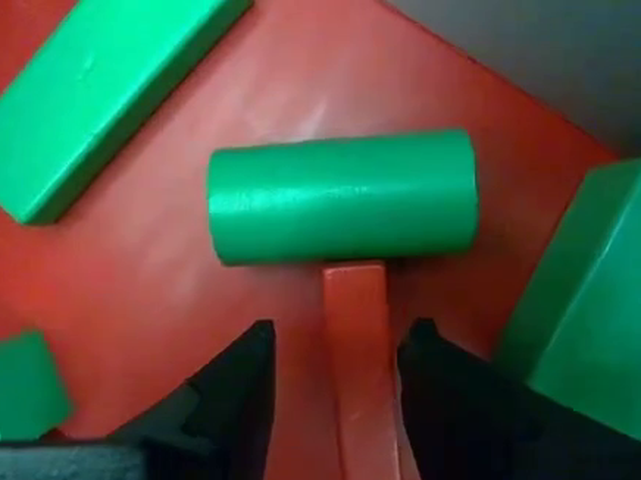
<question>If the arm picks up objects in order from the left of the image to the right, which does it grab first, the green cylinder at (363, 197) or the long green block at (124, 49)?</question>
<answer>the long green block</answer>
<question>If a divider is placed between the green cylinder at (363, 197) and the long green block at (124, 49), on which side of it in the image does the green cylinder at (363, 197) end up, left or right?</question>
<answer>right</answer>
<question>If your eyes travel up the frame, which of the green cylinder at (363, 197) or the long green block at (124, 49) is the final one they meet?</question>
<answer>the long green block</answer>
